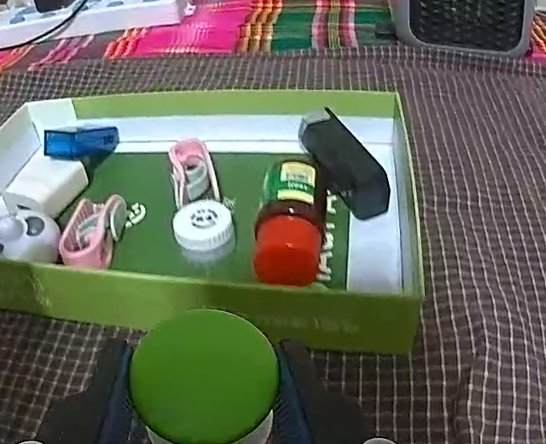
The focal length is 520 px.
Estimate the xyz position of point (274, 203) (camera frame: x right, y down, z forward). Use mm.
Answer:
(1, -8, 217)

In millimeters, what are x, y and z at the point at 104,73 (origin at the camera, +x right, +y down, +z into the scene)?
(-136, -123, 396)

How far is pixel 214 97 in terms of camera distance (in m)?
0.291

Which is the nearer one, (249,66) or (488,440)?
(488,440)

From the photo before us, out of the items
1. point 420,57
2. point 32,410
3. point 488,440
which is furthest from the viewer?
point 420,57

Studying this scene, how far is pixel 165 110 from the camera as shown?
300 millimetres

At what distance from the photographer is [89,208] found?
249 millimetres

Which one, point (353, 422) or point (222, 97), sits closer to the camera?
point (353, 422)

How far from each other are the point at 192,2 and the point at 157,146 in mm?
300

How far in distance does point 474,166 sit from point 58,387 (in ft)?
0.805

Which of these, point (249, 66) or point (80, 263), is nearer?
point (80, 263)

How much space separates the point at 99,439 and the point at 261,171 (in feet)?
0.710

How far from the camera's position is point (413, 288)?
0.617ft

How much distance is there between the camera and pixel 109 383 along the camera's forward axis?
0.309 ft

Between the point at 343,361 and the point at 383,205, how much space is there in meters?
0.084

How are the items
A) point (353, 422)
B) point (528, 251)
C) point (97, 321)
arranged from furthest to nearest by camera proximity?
point (528, 251), point (97, 321), point (353, 422)

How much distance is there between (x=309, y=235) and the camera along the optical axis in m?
0.207

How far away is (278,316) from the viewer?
186 millimetres

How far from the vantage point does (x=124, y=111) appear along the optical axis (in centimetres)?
30.3

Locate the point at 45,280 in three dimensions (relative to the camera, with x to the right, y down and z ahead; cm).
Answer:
(-9.1, 2.4, 19.3)

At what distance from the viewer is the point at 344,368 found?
0.192 m

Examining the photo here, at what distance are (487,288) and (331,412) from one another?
147mm
